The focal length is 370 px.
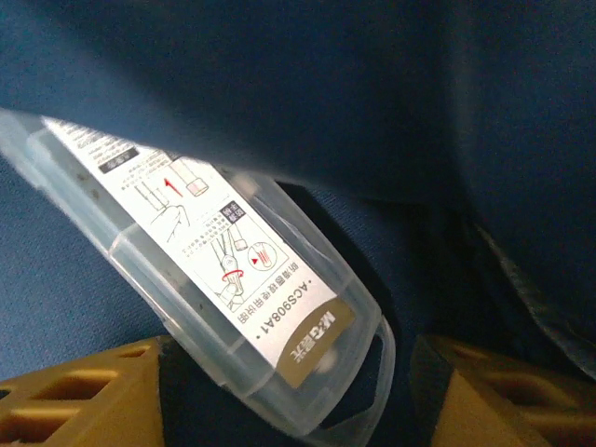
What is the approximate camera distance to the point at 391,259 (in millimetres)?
117

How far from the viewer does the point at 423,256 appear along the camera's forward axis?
0.12m

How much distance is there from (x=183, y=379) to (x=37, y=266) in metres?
0.05

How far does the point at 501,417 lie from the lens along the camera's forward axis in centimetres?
5.7

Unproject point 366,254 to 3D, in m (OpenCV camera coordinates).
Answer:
(0.022, 0.011, 0.117)

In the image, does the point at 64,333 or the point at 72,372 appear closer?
the point at 72,372

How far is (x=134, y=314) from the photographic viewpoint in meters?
0.10

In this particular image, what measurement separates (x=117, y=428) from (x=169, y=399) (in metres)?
0.02

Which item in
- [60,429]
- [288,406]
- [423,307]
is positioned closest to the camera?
[60,429]

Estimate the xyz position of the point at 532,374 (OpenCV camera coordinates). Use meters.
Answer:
(0.046, 0.030, 0.070)

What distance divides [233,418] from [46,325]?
5.5cm

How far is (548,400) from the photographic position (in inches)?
2.59

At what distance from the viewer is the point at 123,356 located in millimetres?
80

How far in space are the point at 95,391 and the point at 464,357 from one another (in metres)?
0.08

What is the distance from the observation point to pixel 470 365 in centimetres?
7.4

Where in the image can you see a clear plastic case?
(214,279)

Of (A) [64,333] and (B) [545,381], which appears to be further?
(A) [64,333]

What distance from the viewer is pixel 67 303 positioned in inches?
3.82
